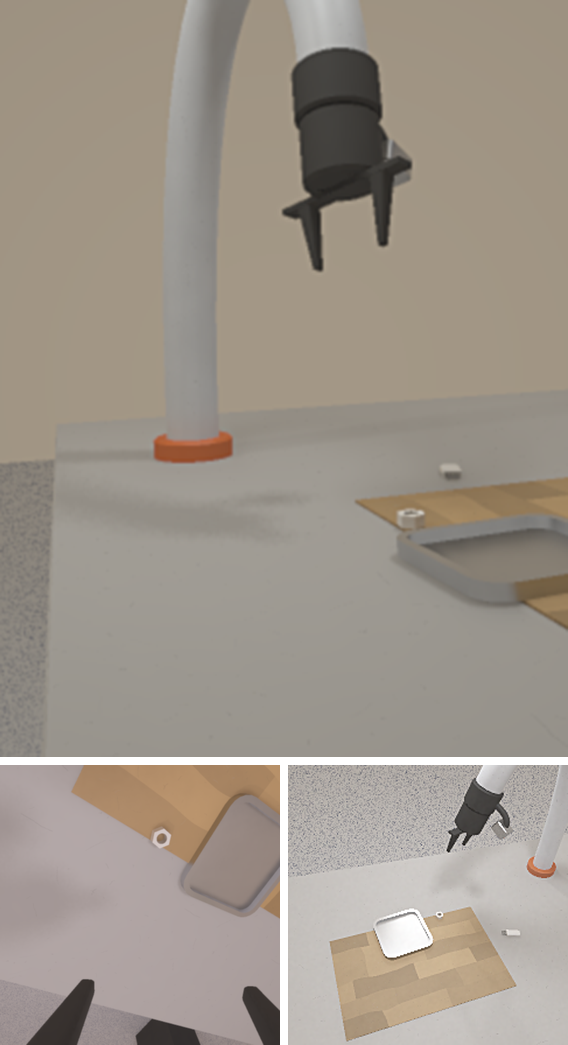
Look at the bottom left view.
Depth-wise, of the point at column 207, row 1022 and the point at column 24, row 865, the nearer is the point at column 24, row 865.
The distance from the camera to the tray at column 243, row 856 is 32.2 cm.
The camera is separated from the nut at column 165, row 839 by 28.7 cm.
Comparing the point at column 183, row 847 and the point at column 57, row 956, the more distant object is the point at column 57, row 956.
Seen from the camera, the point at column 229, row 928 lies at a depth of 39.1 cm.
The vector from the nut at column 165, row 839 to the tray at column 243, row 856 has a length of 11.1 cm.
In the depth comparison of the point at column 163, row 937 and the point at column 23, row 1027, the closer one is the point at column 163, row 937.
